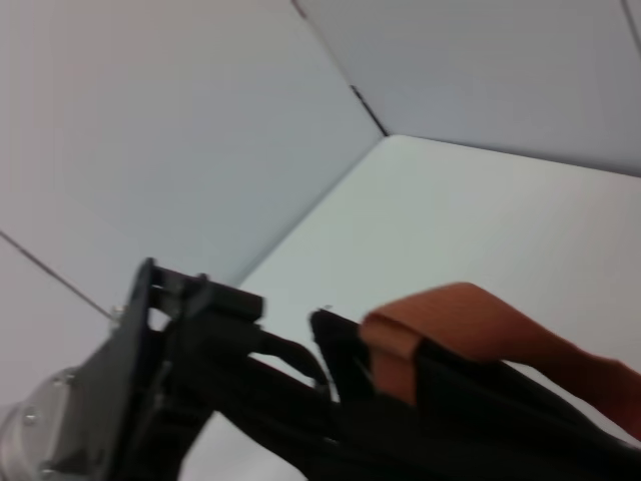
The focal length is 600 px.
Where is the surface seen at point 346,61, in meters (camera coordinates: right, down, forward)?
(0.021, -0.211, 0.710)

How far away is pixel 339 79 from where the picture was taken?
0.742 m

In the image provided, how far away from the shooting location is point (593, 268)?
1.478 feet

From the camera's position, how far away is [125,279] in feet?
2.288

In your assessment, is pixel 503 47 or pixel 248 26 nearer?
pixel 503 47

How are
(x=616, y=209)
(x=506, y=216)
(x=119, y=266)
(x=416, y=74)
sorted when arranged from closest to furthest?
(x=616, y=209), (x=506, y=216), (x=416, y=74), (x=119, y=266)

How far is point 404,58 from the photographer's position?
610 millimetres

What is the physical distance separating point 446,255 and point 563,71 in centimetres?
18.4

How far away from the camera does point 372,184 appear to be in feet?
2.377

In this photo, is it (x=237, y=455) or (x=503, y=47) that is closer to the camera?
(x=503, y=47)

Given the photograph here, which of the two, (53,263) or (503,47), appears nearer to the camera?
(503,47)

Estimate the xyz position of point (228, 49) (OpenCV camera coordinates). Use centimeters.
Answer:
(-10.9, -21.3, 67.5)

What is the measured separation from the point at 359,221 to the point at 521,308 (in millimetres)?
258

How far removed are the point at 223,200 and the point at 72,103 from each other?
0.192 metres

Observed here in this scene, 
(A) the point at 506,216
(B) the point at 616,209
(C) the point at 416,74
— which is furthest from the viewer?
(C) the point at 416,74

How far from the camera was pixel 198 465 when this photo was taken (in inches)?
22.47

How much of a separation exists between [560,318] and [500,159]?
0.219 m

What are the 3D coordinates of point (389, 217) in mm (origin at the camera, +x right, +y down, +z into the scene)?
(67, -26, 655)

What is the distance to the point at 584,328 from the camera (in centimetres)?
42.1

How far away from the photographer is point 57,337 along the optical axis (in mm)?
677

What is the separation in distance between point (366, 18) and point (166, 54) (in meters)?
0.214

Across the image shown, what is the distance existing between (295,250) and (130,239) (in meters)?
0.189

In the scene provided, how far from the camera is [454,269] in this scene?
1.766ft
